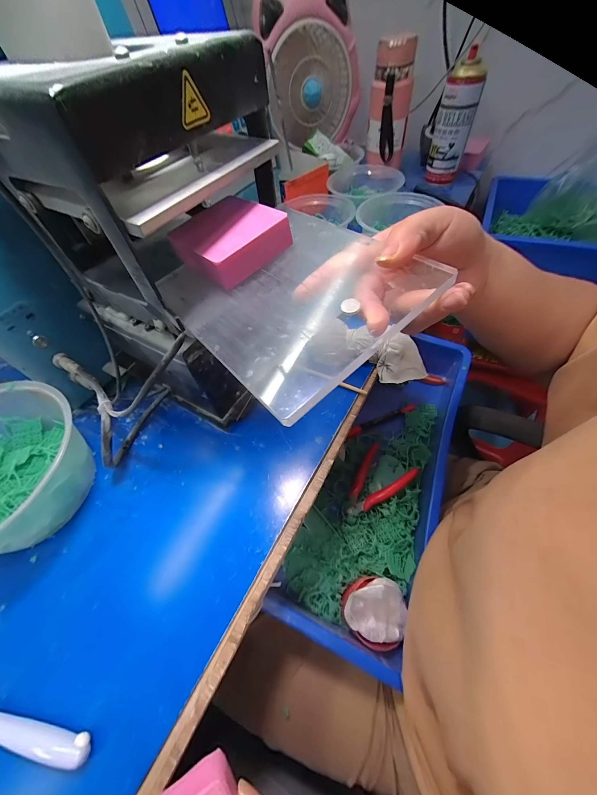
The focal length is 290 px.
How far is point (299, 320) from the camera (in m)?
0.188
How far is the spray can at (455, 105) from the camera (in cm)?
53.7
